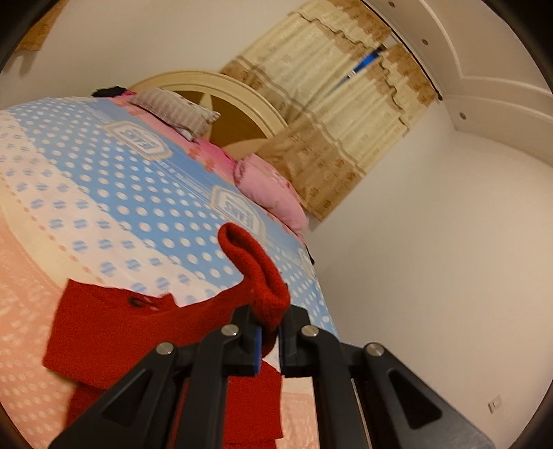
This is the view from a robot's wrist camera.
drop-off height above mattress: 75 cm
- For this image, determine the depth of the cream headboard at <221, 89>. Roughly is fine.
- Along the camera's viewing axis, the cream headboard at <221, 89> is 4 feet out.
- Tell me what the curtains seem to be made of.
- The curtains seem to be made of woven fabric, with some sheer-looking sections.
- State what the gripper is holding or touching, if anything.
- The gripper is holding a bunched-up part of a red garment between its black fingers.
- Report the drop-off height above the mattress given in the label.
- The drop-off height above the mattress is 75 cm.
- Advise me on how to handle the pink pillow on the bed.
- Grip the pillow gently by its soft body or a corner and lift it slowly so it doesn't drag the bedding along.
